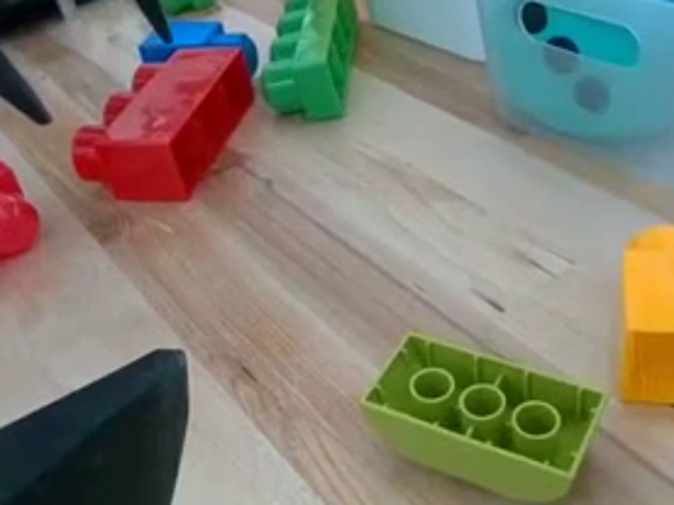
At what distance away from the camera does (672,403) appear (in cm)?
23.8

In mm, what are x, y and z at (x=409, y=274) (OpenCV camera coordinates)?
(29, 9, 309)

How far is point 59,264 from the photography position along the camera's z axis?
34.9cm

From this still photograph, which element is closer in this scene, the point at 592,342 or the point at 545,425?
the point at 545,425

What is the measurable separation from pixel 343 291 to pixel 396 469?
8.6 cm

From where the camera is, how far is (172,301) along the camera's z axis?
31.8cm

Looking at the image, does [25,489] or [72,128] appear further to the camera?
[72,128]

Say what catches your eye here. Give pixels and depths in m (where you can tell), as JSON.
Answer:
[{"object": "green brick", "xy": [311, 47], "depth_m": 0.412}, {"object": "blue brick", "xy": [181, 40]}]

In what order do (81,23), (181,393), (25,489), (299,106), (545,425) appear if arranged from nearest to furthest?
1. (25,489)
2. (181,393)
3. (545,425)
4. (299,106)
5. (81,23)

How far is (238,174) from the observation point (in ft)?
1.26

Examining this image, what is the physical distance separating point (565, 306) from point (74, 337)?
184 millimetres

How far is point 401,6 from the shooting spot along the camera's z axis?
1.504 feet

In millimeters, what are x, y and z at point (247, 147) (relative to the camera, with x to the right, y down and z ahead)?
(-43, -52, 401)

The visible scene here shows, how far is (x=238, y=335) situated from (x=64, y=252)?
0.10 m

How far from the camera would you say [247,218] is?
354 mm

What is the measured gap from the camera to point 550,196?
13.07 inches

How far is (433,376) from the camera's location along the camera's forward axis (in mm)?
236

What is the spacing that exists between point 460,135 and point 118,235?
0.540 ft
